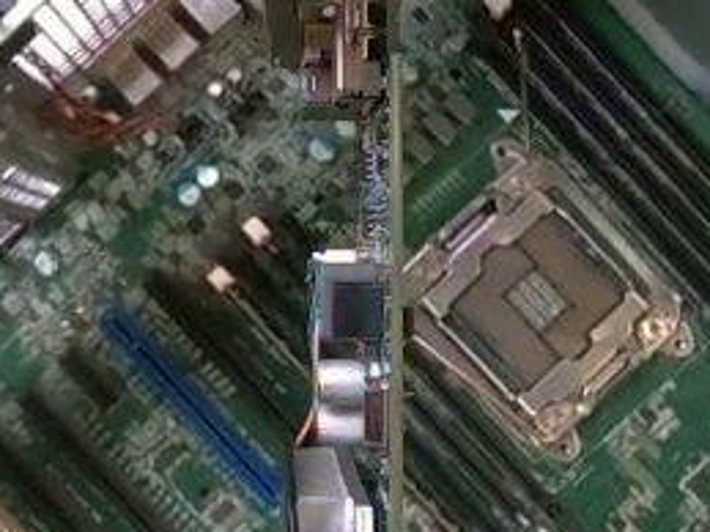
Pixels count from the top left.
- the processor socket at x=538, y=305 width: 8 cm
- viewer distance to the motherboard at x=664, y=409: 39 cm
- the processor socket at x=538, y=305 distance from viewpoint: 39 cm
